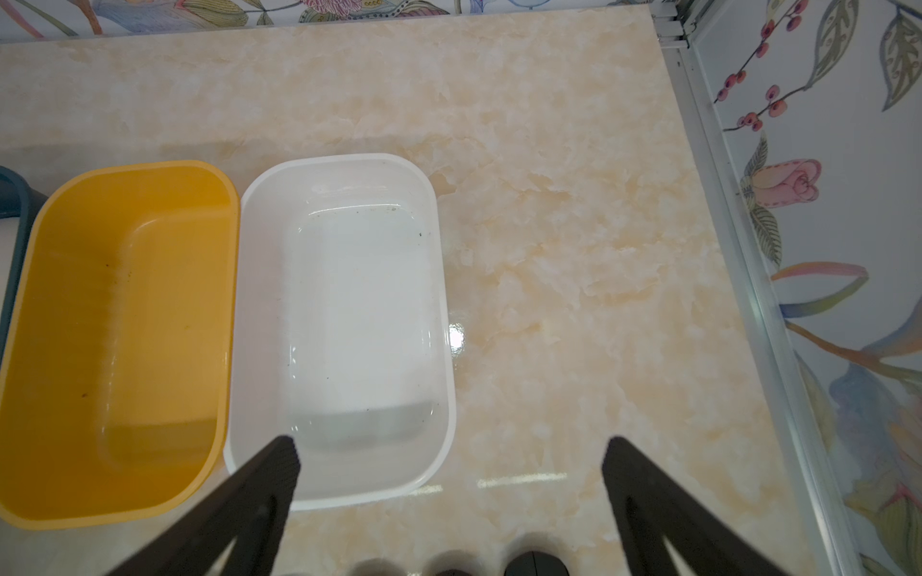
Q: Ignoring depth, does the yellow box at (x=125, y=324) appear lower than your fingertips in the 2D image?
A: No
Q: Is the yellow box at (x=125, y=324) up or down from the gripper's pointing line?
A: Down
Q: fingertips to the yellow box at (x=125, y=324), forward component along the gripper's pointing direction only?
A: Approximately 18.3 centimeters
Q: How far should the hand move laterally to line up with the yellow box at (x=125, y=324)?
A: 30.4 centimeters to the left
